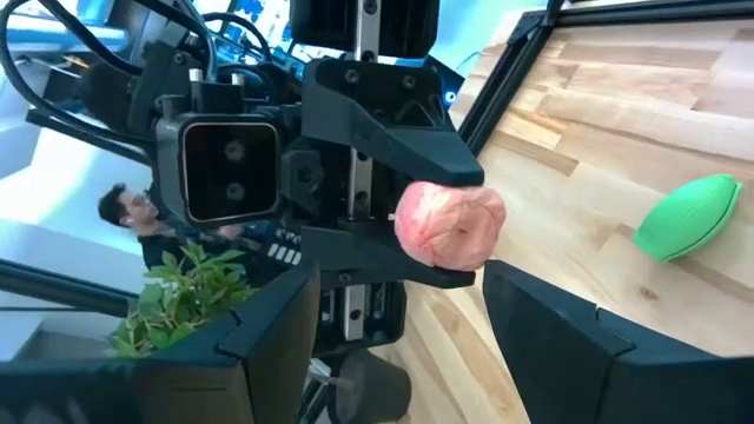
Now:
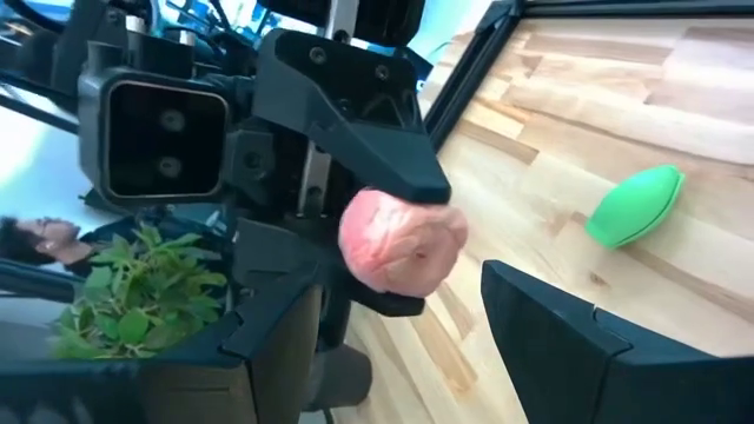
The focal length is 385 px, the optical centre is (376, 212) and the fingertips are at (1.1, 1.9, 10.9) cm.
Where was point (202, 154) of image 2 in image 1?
[260, 177]
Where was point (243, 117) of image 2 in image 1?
[293, 138]
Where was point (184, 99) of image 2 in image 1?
[241, 131]
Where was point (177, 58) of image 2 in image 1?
[231, 97]
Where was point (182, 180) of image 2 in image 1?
[246, 202]
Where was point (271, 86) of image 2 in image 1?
[315, 109]
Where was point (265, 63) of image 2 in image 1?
[308, 89]
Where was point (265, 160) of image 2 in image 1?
[316, 174]
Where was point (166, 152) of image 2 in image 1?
[231, 179]
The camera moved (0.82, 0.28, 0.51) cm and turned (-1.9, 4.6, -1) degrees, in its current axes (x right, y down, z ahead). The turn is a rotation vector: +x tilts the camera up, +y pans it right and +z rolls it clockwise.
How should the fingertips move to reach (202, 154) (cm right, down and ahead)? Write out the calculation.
In image 1: (260, 177)
Lens distortion: small
Without the rotation = (260, 177) rotated by (1.9, -4.6, 1) degrees = (226, 161)
Shift in x = 226 − 202 = 24 px
Pixels from centre = 226 − 376 = -150 px
Depth = (focal length × move right − pixels from centre × move ahead) / shift = (385 × 0.82 − (-150) × 0.51) / 24 = (315.7 − (-76.5)) / 24 = 392.2 / 24 = 16.3 cm
Right of the camera = (x − centre x) × depth / focal length = (202 − 376) × 16.3 / 385 = -7.4 cm
Down from the camera = (y − centre y) × depth / focal length = (154 − 212) × 16.3 / 385 = -2.5 cm
From the fingertips = (right, down, depth) − fingertips = (-7.4, -2.5, 16.3) − (1.1, 1.9, 10.9) = (-8.5, -4.4, 5.4) cm
Would the fingertips close on that exact spot? no
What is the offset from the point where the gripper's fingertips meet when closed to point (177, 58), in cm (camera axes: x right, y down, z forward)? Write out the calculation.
In image 1: (231, 97)
Lens distortion: small, but the shift is too small to rely on once the turn is undone
Estimated depth ≈ 15.3 cm
Right of the camera = (x − centre x) × depth / focal length = (177 − 376) × 15.3 / 385 = -7.9 cm
Down from the camera = (y − centre y) × depth / focal length = (58 − 212) × 15.3 / 385 = -6.1 cm
From the fingertips = (right, down, depth) − fingertips = (-7.9, -6.1, 15.3) − (1.1, 1.9, 10.9) = (-9.0, -8.0, 4.4) cm
Would the fingertips close on that exact spot? no
